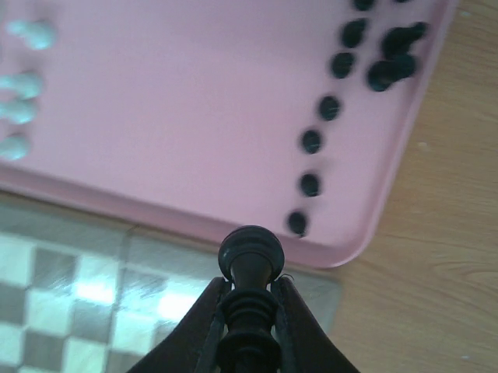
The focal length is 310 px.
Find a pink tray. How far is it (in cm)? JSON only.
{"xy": [177, 105], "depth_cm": 20.2}
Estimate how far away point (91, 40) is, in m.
0.194
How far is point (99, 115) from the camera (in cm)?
20.2
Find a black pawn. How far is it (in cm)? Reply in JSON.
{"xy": [352, 35], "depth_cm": 18.7}
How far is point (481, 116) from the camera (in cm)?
20.4
